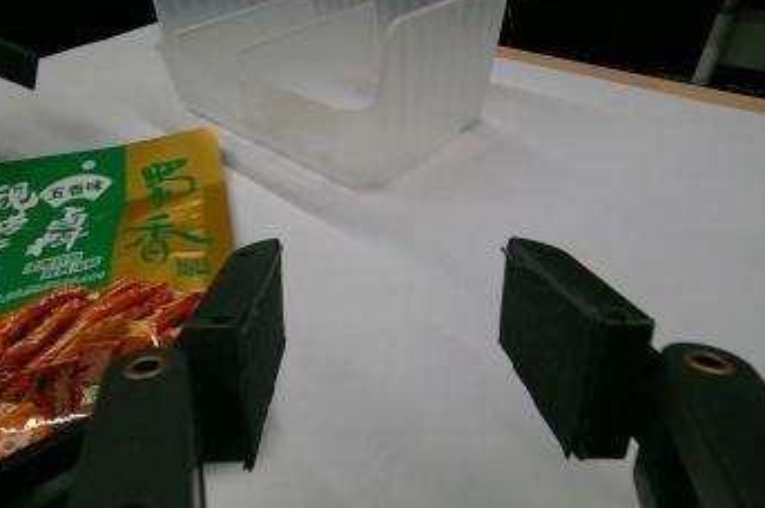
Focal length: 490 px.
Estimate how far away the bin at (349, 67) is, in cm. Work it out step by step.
Real size ≈ 23.1 cm
Edge pixels: (172, 81), (489, 81)
Size in the image = 489 - 172 = 317 px
Distance = focal length * real size / size in the image = 490 * 23.1 / 317 = 35.7 cm
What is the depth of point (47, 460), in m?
0.06
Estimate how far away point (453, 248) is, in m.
0.24
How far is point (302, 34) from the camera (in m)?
0.33
